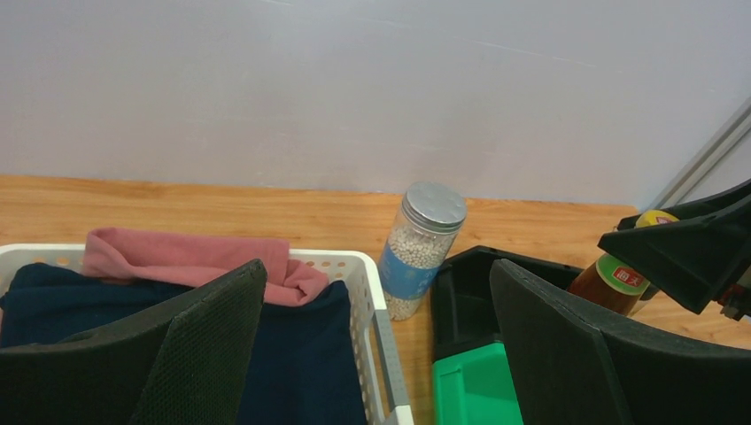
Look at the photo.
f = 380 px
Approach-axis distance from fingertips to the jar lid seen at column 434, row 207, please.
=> The approach-axis offset between the TCP and the jar lid seen at column 434, row 207 is 13.9 cm.
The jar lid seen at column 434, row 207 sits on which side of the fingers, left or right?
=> To grasp the jar lid seen at column 434, row 207, the jaws have to slide right.
